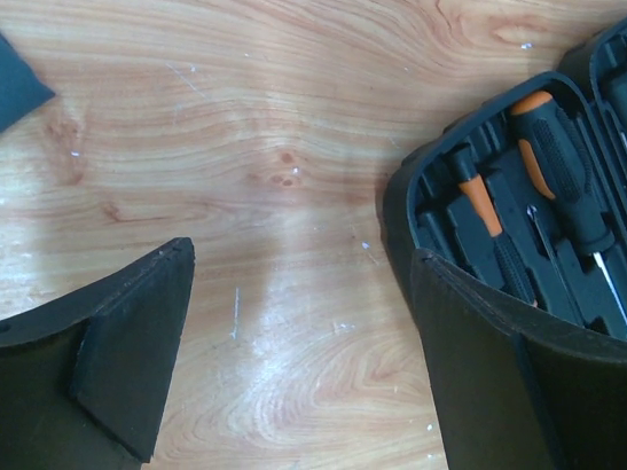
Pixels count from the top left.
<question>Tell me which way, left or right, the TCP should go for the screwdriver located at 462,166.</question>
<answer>right</answer>
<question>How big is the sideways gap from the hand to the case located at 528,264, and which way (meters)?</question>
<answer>0.117 m right</answer>
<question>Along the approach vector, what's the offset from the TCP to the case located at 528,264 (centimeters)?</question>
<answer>4.3 cm</answer>
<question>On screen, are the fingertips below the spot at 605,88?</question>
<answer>yes</answer>
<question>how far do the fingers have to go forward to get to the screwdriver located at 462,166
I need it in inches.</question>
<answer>2.8 in</answer>
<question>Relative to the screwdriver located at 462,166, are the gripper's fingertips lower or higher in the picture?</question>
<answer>lower</answer>
